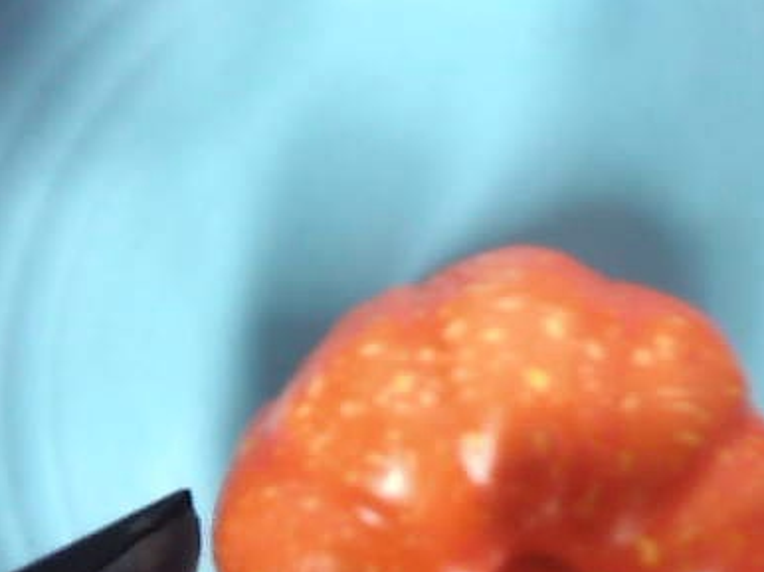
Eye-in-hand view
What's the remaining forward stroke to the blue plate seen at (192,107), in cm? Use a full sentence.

Along the gripper's pointing direction, the blue plate seen at (192,107) lies ahead of the fingertips by 4.0 centimeters.

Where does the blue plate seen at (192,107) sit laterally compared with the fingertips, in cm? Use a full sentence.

The horizontal offset in the image from the tool tip to the blue plate seen at (192,107) is 5.4 centimeters to the left.

